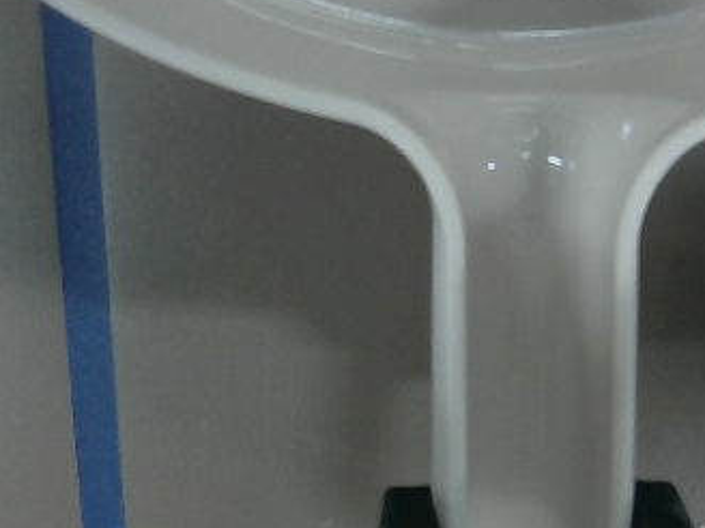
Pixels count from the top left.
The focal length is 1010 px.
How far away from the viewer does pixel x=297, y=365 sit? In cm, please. 22.3cm
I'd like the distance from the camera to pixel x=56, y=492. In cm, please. 23.4cm
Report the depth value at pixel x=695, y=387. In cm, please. 22.0cm
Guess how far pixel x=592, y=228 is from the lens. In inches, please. 6.0in
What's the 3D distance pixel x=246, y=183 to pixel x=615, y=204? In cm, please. 8.9cm
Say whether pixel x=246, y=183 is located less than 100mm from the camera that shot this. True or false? False
